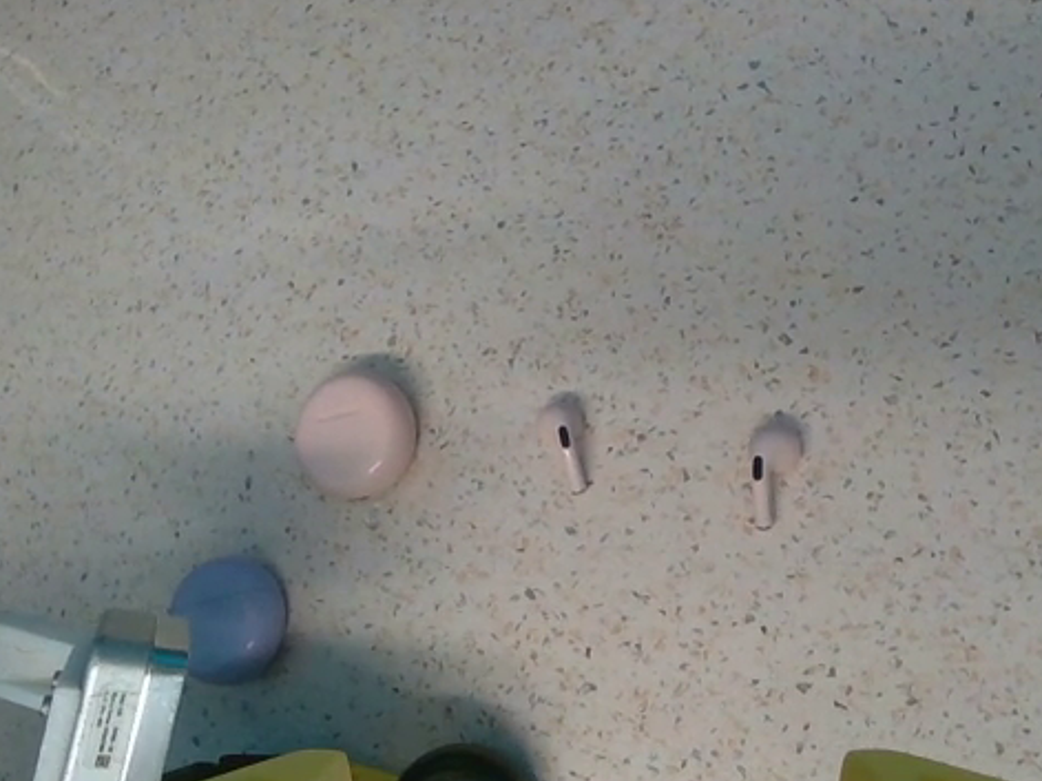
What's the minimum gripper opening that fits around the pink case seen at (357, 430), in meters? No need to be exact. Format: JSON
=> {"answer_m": 0.05}
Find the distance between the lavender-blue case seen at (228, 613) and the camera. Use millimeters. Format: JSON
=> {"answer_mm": 324}
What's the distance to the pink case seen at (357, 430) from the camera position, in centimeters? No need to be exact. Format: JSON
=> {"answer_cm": 32}
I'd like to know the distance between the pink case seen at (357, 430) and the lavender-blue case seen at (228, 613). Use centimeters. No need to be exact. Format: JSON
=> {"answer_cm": 8}
